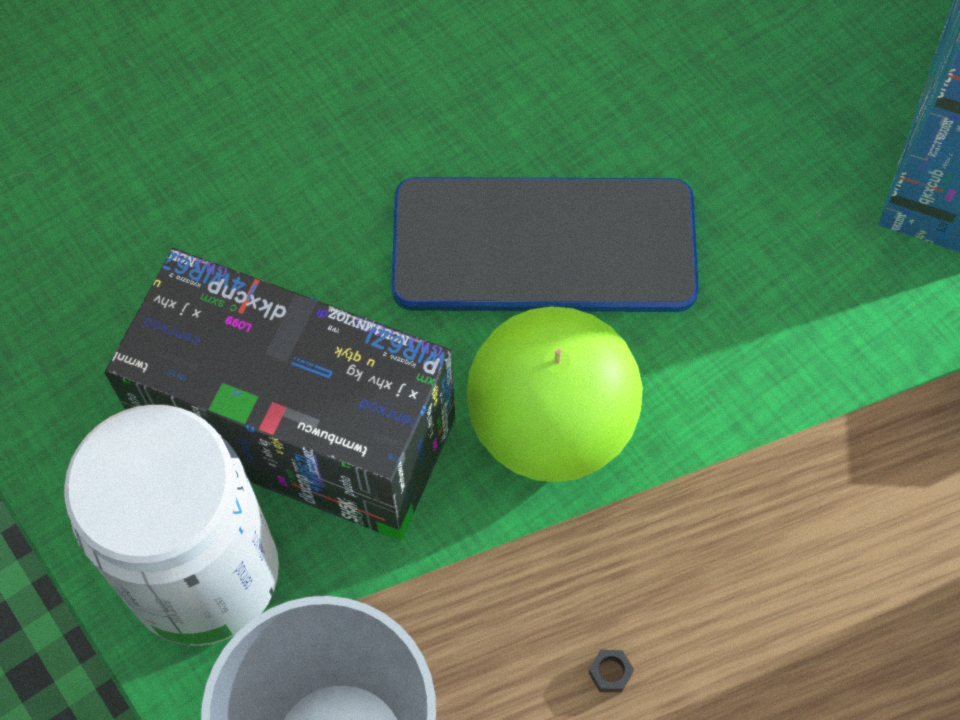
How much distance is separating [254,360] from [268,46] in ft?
0.730

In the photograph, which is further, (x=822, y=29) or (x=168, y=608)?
(x=822, y=29)

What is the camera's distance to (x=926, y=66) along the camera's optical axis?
766mm

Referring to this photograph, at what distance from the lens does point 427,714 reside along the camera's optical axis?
551 mm

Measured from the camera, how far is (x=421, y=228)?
72.1 cm

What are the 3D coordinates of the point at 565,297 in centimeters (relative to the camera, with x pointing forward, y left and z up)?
(70.5, -3.9, 2.9)

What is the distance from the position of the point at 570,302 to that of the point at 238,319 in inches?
6.34

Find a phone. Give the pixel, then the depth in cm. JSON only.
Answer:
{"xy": [544, 244], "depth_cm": 71.7}

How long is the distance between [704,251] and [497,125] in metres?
0.120

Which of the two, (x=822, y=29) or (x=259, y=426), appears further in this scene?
(x=822, y=29)

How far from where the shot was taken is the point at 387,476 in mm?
597

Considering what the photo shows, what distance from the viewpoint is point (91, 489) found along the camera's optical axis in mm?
552

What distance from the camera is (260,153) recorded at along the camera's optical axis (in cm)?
74.8

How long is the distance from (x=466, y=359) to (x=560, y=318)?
76 millimetres

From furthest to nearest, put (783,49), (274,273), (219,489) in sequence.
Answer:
(783,49)
(274,273)
(219,489)

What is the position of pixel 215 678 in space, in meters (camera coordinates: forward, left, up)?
(0.556, 0.096, -0.115)

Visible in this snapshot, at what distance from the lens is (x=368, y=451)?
0.602 m

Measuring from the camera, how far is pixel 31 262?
2.376 feet

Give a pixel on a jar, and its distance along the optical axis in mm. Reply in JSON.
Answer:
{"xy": [172, 523], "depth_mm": 546}
